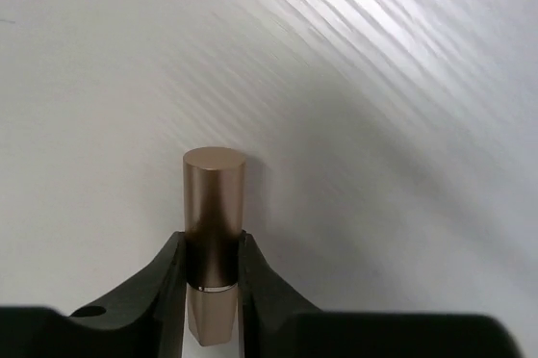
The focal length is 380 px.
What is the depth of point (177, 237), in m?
0.139
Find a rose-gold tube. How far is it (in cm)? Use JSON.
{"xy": [213, 169], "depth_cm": 12.5}
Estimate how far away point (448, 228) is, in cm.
14.3
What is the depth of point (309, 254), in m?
0.161
